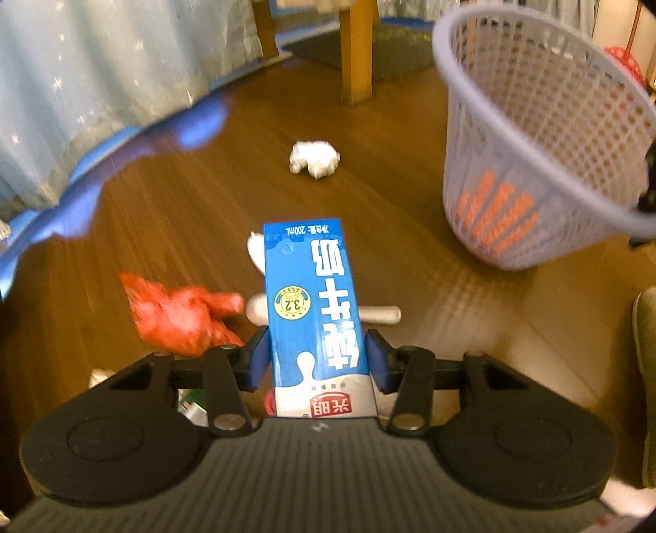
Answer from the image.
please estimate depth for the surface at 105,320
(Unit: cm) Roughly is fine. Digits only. 32
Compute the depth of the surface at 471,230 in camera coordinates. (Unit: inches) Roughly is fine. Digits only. 11
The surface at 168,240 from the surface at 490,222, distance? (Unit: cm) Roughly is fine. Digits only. 37
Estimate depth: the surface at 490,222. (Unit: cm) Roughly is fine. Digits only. 23
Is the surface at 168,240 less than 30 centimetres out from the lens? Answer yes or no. no
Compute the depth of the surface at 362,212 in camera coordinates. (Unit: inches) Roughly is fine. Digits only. 14
